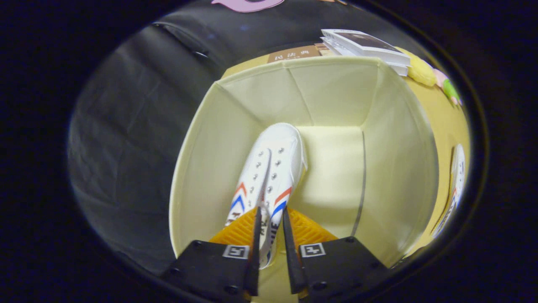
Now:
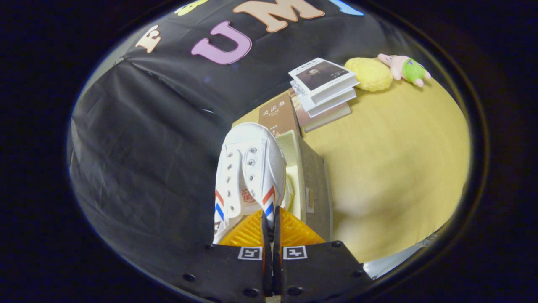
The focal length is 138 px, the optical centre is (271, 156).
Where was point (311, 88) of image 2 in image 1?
[361, 44]
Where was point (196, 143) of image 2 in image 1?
[177, 87]
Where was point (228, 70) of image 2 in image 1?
[243, 18]
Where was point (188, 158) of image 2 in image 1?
[161, 104]
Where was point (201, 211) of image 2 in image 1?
[166, 173]
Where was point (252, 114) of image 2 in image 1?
[257, 60]
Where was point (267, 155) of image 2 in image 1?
moved
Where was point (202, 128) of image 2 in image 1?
[189, 72]
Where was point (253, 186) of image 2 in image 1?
moved
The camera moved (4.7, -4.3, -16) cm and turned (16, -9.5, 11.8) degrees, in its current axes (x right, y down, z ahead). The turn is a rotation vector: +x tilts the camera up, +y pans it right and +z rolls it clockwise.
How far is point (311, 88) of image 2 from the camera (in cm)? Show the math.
Match in image 1: (361, 44)
Lens distortion: too large to triangulate
Estimated depth ≈ 34.6 cm
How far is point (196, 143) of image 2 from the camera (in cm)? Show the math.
Match in image 1: (177, 87)
Lens distortion: too large to triangulate
Estimated depth ≈ 78.4 cm
